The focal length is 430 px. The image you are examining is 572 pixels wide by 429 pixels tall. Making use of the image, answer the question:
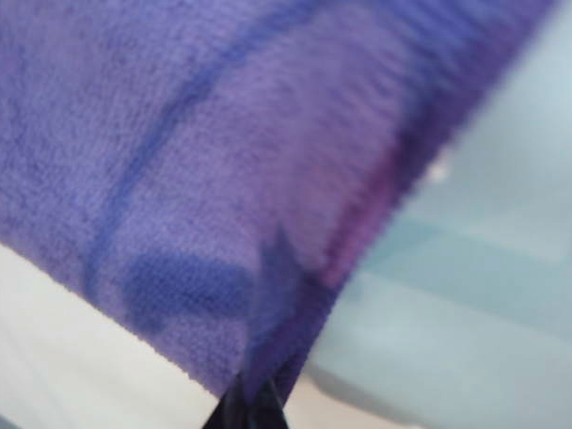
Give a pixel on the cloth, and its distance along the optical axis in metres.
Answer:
(224,154), 0.089 metres

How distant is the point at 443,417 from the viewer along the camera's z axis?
0.105 metres

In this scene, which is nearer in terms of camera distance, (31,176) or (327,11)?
(327,11)

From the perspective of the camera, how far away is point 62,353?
0.545 ft

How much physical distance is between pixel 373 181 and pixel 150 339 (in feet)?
0.277

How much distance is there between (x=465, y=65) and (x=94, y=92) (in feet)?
0.251

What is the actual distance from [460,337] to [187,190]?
68mm

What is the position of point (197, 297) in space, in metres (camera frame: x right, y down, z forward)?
(-0.022, 0.021, 0.109)

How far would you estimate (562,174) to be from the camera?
70 millimetres

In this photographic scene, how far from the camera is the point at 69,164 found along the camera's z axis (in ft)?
0.362

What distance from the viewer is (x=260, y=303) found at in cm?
10.0

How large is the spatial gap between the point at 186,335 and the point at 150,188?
41 millimetres

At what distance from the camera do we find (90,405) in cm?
17.5

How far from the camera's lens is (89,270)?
0.126 meters

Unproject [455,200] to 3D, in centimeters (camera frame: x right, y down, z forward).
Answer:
(3.2, -0.3, 7.9)

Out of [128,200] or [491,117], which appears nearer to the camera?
[491,117]

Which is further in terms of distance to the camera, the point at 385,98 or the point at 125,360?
the point at 125,360

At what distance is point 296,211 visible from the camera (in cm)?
8.6
